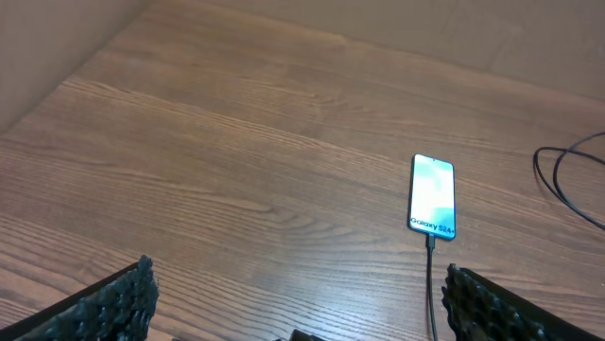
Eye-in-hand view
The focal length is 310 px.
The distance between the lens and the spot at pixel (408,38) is 76.5 cm.
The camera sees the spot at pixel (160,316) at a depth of 37.8 cm.
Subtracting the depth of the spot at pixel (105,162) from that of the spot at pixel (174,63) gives 15.5 cm.
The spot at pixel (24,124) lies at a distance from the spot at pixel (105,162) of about 17.0 cm.
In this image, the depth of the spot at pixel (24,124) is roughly 51.8 cm.
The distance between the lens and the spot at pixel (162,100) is 58.5 cm.
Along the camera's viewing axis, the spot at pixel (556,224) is 52.9 cm out.
